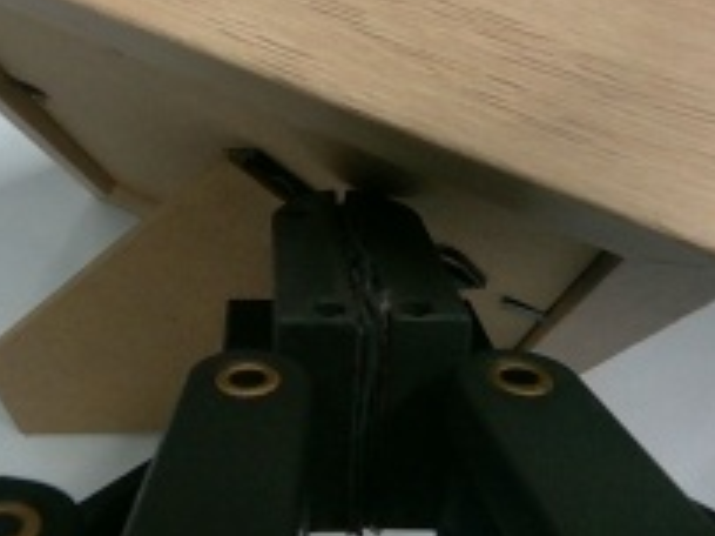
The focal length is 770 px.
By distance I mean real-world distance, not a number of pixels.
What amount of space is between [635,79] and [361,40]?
23mm

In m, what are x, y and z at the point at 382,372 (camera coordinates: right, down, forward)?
(0.002, 0.009, 0.072)

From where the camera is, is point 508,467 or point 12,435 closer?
point 508,467

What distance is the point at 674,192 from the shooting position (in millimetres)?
64

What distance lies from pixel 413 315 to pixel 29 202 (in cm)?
15.3

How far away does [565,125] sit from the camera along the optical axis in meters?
0.066

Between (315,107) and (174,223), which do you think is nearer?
(315,107)

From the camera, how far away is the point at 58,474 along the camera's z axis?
154 mm

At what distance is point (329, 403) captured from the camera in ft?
0.238

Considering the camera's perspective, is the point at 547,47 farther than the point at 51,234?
No

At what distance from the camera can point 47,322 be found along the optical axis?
0.137 m

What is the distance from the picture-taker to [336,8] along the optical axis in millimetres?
68

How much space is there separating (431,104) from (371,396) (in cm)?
2.8

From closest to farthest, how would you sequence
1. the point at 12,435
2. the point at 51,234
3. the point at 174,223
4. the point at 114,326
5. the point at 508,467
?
the point at 508,467, the point at 174,223, the point at 114,326, the point at 12,435, the point at 51,234

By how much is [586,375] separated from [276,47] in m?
0.137

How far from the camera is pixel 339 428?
0.073 m

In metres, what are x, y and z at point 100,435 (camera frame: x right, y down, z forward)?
(-0.055, 0.036, 0.160)

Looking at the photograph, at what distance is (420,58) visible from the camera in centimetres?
6.7

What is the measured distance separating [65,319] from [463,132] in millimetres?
95

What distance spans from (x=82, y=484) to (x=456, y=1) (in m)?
0.127

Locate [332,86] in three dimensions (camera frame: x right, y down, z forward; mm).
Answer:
(-2, -16, 66)

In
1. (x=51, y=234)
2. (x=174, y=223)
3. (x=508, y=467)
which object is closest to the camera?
(x=508, y=467)

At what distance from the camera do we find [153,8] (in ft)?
0.223
